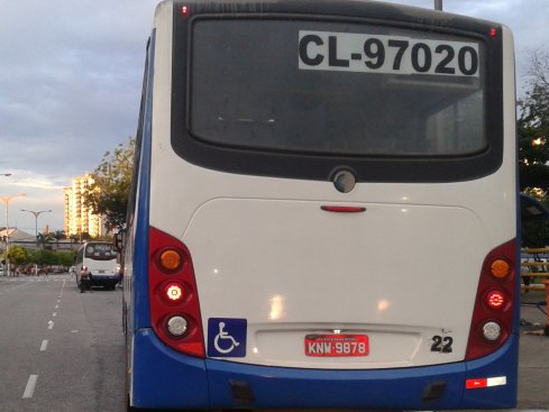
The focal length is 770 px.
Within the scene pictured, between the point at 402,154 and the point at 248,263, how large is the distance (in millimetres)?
1277

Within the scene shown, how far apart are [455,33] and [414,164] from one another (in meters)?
1.02

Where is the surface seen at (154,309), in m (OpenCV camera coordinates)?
(-0.76, 0.66, 4.88)

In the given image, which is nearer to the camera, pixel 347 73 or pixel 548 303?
pixel 347 73

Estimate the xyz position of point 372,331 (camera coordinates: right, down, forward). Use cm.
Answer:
(63, 82, 506)

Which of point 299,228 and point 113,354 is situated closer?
point 299,228

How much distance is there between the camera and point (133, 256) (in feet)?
18.6

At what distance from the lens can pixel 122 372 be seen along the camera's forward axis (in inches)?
430

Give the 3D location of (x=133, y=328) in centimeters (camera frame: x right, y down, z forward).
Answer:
(-95, 82, 516)

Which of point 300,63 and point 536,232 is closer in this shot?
point 300,63

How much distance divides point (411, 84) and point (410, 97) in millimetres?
91

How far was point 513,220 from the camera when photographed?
5.36 m

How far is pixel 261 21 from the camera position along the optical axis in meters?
5.18

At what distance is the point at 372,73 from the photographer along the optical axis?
527 cm

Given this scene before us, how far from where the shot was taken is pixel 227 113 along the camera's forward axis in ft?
16.7

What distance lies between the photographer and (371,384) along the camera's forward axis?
496 cm

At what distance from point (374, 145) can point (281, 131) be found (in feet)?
2.09

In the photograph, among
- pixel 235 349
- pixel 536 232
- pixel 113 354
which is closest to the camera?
pixel 235 349

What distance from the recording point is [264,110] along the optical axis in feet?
16.8

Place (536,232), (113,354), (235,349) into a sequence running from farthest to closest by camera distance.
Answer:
(536,232) > (113,354) > (235,349)

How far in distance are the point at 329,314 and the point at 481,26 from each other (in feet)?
7.61

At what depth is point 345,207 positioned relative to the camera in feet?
16.5

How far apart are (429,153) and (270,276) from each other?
139 cm
